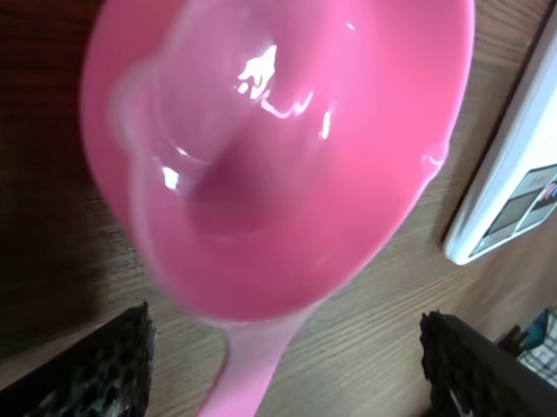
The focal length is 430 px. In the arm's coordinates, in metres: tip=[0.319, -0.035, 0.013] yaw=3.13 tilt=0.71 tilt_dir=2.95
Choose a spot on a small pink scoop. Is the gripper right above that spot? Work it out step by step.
Small pink scoop: pixel (277, 61)
Where the gripper would land: (219, 257)
Error right in the picture ~ 0.016 m
Error up in the picture ~ 0.051 m
Picture right, in the arm's axes = (cos(yaw), sin(yaw)) = (cos(3.13), sin(3.13)) = (-1.000, 0.012)
Picture up, in the arm's axes = (-sin(yaw), cos(yaw)) = (-0.012, -1.000)
Move = error right * picture right + error up * picture up = 0.016 * (-1.000, 0.012) + 0.051 * (-0.012, -1.000) = (-0.017, -0.051) m
Goal = tip + move = (0.319, -0.035) + (-0.017, -0.051) = (0.302, -0.086) m
Distance to move = sqrt((-0.017)**2 + (-0.051)**2) = 0.054 m
Lined up (within 0.02 m)? 0.054 >= 0.02, so no
